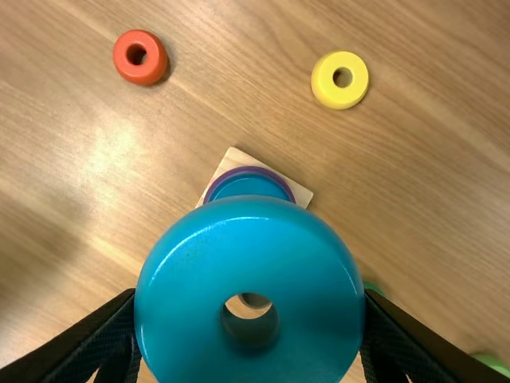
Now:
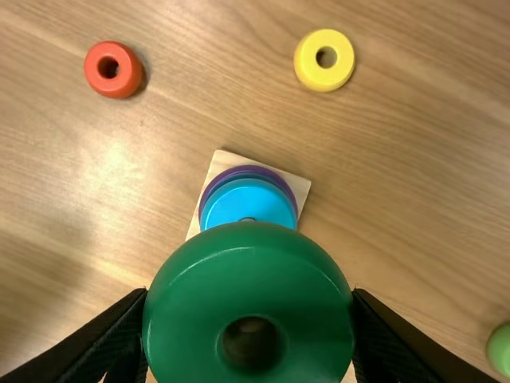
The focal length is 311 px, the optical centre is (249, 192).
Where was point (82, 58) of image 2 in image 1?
[112, 42]
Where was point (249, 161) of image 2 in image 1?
[258, 163]
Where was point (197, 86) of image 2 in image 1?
[217, 85]
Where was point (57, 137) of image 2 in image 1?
[75, 113]
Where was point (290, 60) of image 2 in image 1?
[308, 75]
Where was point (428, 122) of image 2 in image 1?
[427, 152]
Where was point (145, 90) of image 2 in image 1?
[167, 81]
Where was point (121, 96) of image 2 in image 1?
[144, 83]
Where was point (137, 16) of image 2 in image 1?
[171, 11]
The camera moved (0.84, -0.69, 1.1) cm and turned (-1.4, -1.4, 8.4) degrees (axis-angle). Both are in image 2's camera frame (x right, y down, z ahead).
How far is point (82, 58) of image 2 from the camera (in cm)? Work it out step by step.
Same point in image 1: (112, 42)
Lens distortion: small
Corrected for the turn = (112, 42) rotated by (1.4, 1.4, -8.4) degrees = (99, 56)
Shift in x = 99 − 82 = 17 px
Pixels from centre = 99 − 249 = -150 px
Depth = (focal length × move right − pixels from centre × move ahead) / shift = (311 × 0.84 − (-150) × 1.1) / 17 = (261.24 − (-165)) / 17 = 426.24 / 17 = 25.1 cm
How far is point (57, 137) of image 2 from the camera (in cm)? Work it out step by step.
Same point in image 1: (75, 113)
Lens distortion: small
Corrected for the turn = (75, 113) rotated by (1.4, 1.4, -8.4) degrees = (74, 132)
Shift in x = 74 − 57 = 17 px
Pixels from centre = 74 − 249 = -175 px
Depth = (focal length × move right − pixels from centre × move ahead) / shift = (311 × 0.84 − (-175) × 1.1) / 17 = (261.24 − (-192.5)) / 17 = 453.74 / 17 = 26.7 cm
